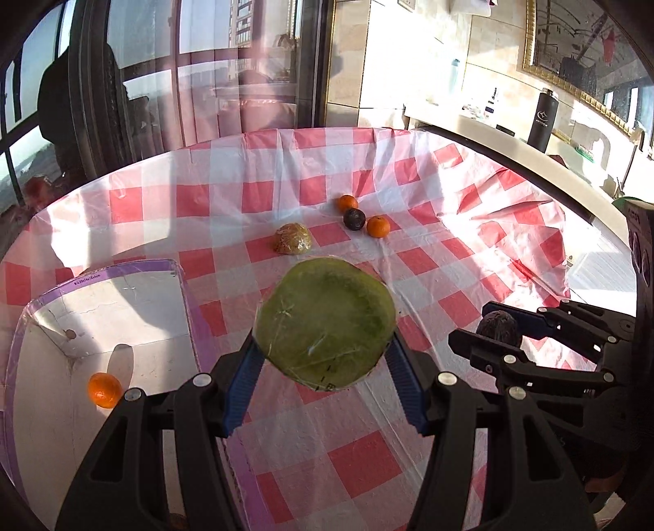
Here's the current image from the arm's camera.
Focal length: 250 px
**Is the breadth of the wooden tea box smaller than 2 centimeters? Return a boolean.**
I can't answer that: there isn't a wooden tea box in the photo.

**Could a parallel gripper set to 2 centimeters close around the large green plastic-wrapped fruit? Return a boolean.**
false

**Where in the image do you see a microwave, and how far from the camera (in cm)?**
This photo doesn't show any microwave.

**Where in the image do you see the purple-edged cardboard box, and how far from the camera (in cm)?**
column 122, row 326, 22.2 centimeters

